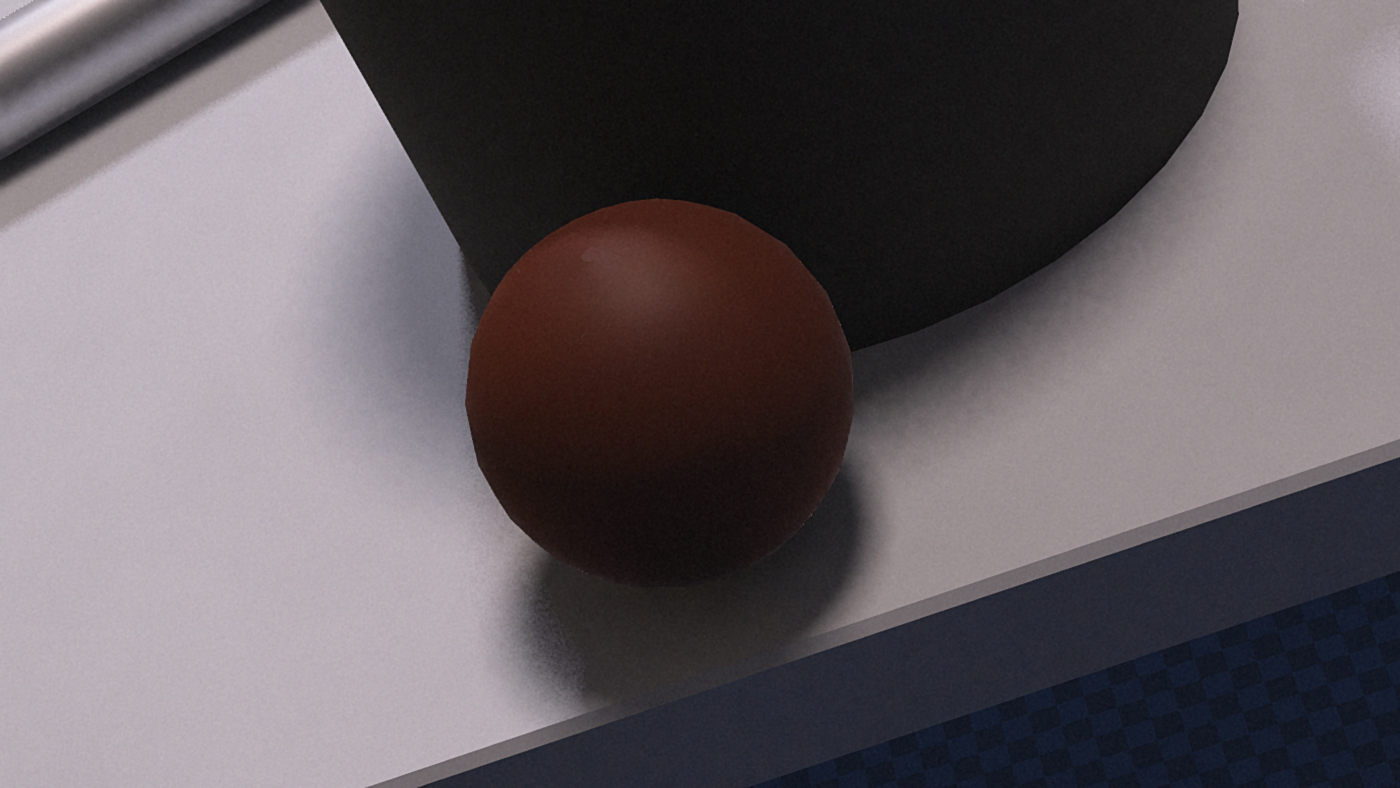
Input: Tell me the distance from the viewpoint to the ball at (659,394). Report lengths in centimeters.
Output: roughly 57.7 centimetres
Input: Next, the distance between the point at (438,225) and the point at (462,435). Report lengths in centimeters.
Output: roughly 6.6 centimetres
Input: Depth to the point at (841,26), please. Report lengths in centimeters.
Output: roughly 60.3 centimetres
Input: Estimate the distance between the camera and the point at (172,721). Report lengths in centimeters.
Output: roughly 64.5 centimetres
